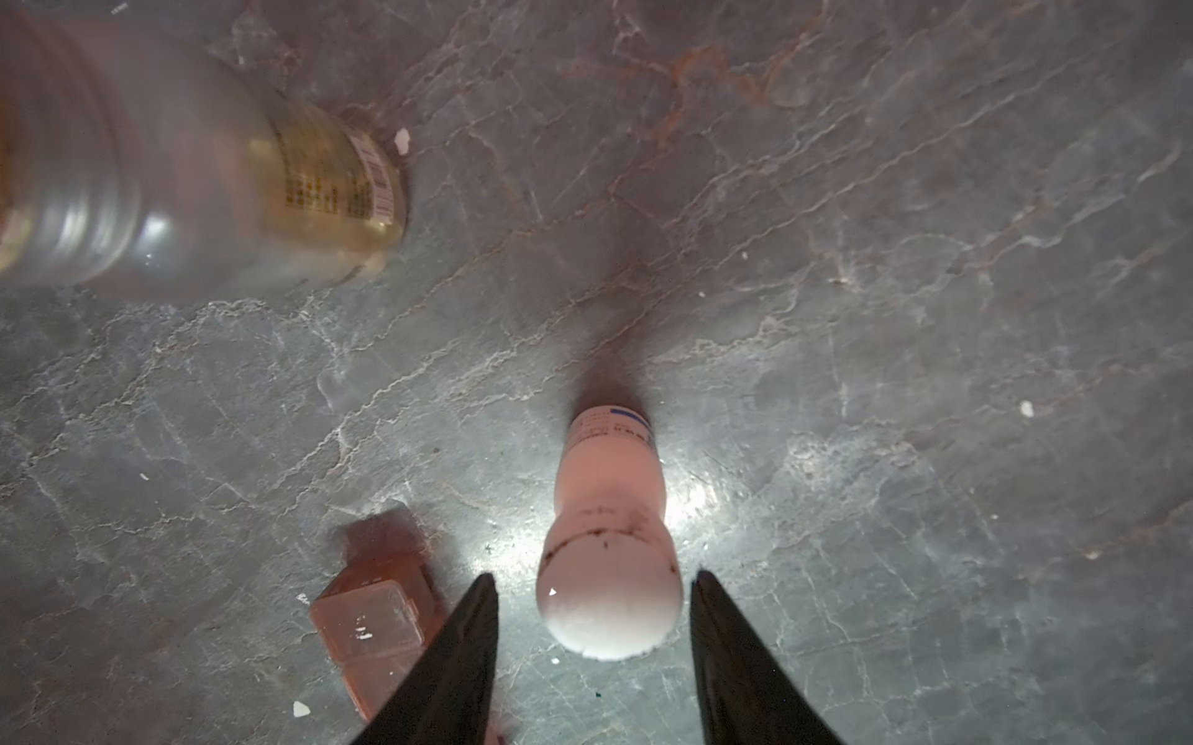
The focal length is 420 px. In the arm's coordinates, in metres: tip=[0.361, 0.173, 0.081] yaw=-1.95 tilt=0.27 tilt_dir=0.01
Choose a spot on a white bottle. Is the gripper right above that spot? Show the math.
White bottle: pixel (611, 585)
Going straight down, the gripper lands at: (585, 601)
Offset right in the image: about 0.006 m
Offset up in the image: about 0.008 m
Image right, in the arm's axes = (cos(yaw), sin(yaw)) = (cos(-1.95), sin(-1.95)) = (-0.370, -0.929)
Image up, in the arm's axes = (-sin(yaw), cos(yaw)) = (0.929, -0.370)
Move = offset right * image right + offset up * image up = 0.006 * (-0.370, -0.929) + 0.008 * (0.929, -0.370) = (0.005, -0.009) m
Goal = tip + move = (0.361, 0.173) + (0.005, -0.009) = (0.366, 0.164) m
Distance to move = sqrt(0.005^2 + (-0.009)^2) = 0.010 m
Lined up (within 0.02 m)? 0.010 < 0.02, so yes
